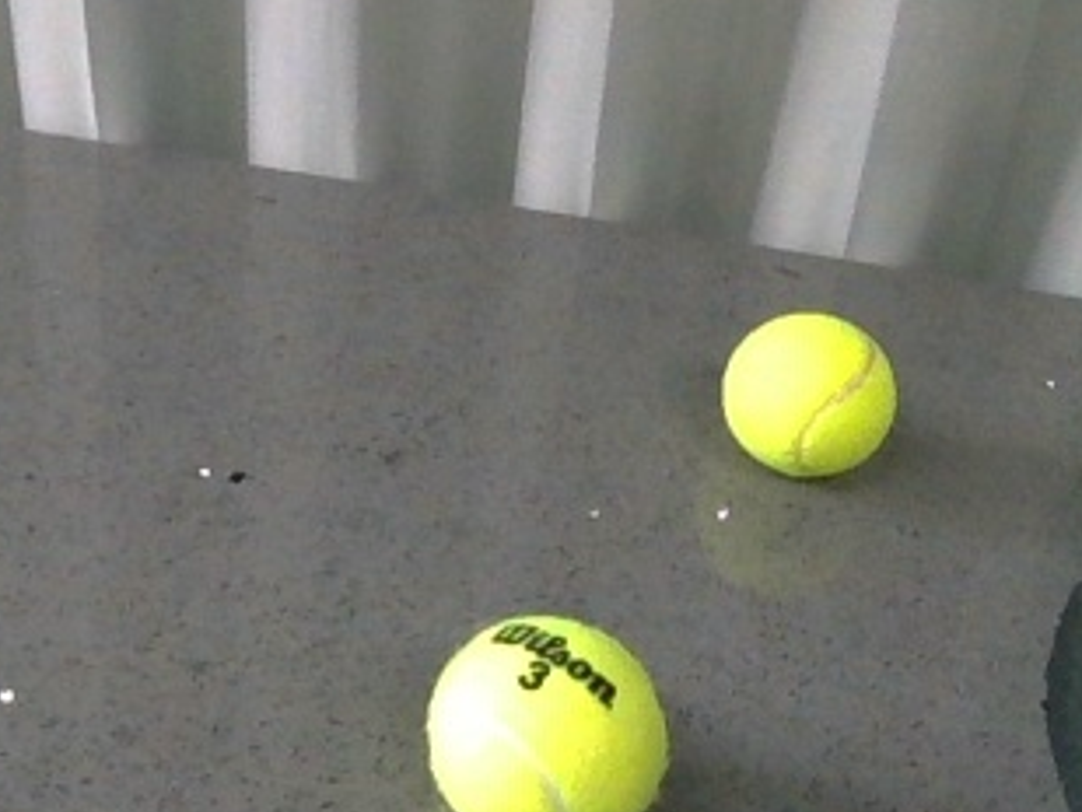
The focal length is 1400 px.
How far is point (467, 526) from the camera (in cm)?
53.0
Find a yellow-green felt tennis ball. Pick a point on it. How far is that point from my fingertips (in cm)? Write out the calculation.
Where the fingertips would meet: at (461, 640), depth: about 10.2 cm
Yellow-green felt tennis ball: at (544, 726), depth: about 37.8 cm
Forward = object depth - fingertip depth = 37.8 - 10.2 = 27.6 cm
Right of the fingertips: about 4.7 cm
Down from the fingertips: about 8.2 cm
Distance = sqrt(forward^2 + right^2 + down^2) = sqrt(27.6^2 + 4.7^2 + 8.2^2) = 29.2 cm
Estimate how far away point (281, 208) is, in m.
0.758
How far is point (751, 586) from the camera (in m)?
0.508
